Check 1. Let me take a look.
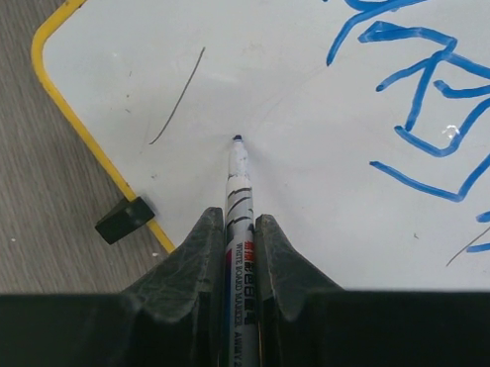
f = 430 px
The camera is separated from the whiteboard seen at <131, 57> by 0.20m.
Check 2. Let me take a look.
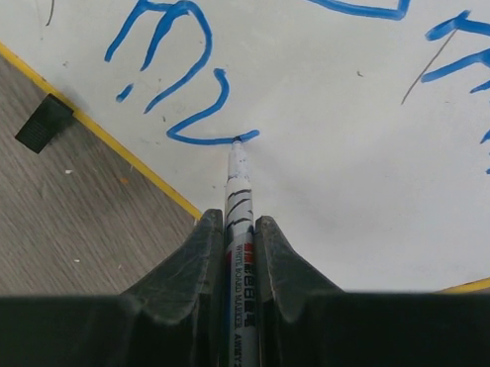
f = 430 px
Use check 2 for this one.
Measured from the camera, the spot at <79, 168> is 0.23m away.
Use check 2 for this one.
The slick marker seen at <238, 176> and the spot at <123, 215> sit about 0.11m from each other.
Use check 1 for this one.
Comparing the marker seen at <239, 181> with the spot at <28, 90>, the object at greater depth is the spot at <28, 90>.
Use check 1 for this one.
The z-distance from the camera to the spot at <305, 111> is 0.18m.
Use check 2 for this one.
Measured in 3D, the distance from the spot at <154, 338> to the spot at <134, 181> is 0.20m.
